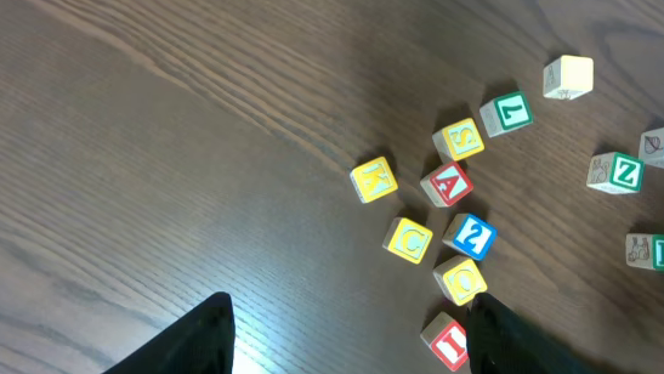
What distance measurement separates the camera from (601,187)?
1.161ft

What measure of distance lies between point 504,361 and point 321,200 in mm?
285

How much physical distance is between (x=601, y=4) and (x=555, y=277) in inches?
10.90

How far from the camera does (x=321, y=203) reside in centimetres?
35.5

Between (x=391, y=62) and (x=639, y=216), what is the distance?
0.280 m

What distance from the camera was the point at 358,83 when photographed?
1.193 feet

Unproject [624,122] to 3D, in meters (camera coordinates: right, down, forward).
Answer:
(0.288, -0.064, 0.371)

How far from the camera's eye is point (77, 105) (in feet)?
1.158

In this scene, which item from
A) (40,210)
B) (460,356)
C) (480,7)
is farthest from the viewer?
(480,7)

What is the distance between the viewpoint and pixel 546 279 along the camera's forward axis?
14.09 inches

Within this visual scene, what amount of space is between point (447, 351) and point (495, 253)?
10.0 centimetres

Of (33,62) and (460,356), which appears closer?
(460,356)

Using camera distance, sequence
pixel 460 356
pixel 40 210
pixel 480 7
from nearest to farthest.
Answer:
pixel 460 356 → pixel 40 210 → pixel 480 7

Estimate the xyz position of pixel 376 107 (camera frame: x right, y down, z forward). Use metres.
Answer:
(0.042, -0.074, 0.363)

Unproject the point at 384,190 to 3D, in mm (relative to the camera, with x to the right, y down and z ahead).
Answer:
(44, 2, 328)

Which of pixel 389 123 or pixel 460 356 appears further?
pixel 389 123

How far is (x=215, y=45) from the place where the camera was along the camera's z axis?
1.185ft

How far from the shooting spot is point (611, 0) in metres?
0.379

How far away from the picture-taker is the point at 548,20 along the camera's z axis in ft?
1.232

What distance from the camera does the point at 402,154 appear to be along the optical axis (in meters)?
0.361

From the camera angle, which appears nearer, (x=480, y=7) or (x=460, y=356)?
(x=460, y=356)

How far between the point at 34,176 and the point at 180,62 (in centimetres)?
15.8

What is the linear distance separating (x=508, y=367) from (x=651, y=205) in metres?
0.404
